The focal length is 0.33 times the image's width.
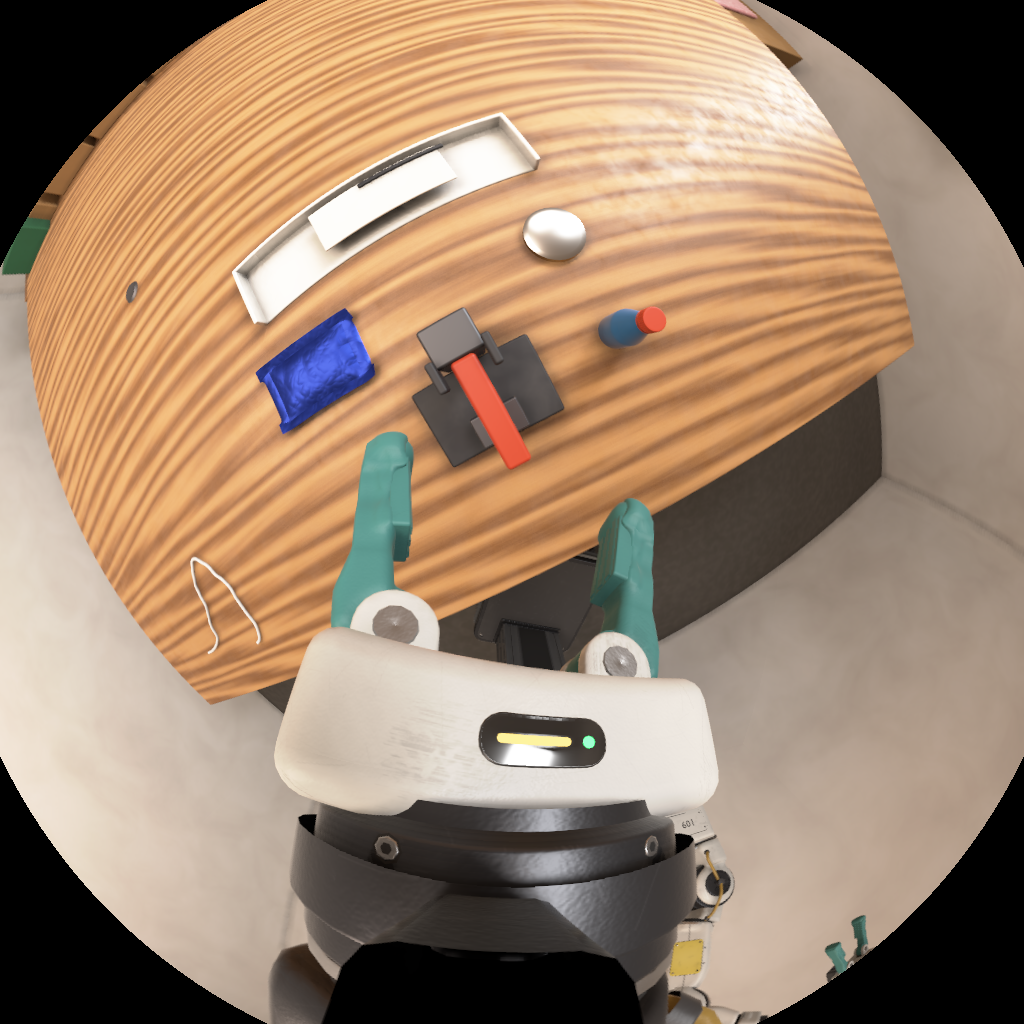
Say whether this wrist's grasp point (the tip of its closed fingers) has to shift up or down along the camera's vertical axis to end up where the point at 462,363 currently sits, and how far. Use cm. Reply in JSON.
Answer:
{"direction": "up", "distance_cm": 14.6}

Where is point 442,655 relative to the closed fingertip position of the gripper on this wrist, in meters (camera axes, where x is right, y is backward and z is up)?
(-0.011, 0.075, -0.030)

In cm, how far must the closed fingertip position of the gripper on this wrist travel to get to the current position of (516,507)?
40.1

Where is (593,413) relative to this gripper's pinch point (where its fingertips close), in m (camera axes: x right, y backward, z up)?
(0.119, -0.354, 0.136)

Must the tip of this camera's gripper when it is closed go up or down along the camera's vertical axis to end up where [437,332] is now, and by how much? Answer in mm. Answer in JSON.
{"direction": "up", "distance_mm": 179}

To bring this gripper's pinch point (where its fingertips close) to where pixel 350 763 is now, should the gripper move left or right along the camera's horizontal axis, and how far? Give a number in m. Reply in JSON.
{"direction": "left", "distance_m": 0.020}

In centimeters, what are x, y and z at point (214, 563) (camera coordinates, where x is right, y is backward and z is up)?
(-62.7, -52.3, -10.8)

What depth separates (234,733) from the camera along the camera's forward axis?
1.335 metres

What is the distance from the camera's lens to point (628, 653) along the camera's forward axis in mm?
73

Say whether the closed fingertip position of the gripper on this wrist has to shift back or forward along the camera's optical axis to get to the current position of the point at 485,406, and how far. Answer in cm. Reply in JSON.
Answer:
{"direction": "forward", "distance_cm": 22.7}

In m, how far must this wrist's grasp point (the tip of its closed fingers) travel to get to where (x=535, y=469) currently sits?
0.386

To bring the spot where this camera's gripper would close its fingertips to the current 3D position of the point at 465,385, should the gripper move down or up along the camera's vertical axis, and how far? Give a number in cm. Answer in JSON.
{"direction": "up", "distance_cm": 12.4}

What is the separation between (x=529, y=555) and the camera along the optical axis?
21.91 inches

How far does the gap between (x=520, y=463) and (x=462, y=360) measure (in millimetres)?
129

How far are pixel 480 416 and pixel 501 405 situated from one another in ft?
0.083

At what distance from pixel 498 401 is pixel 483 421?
2.7 cm

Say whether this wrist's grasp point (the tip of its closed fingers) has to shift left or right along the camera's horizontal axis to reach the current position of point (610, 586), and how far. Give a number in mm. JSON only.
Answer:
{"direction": "right", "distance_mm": 29}

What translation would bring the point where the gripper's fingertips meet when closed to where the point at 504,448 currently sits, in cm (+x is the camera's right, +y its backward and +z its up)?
(-0.9, -24.5, 6.1)

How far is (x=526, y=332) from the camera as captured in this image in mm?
428

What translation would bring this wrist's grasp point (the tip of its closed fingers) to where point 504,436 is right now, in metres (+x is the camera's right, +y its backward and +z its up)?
(-0.009, -0.240, 0.073)
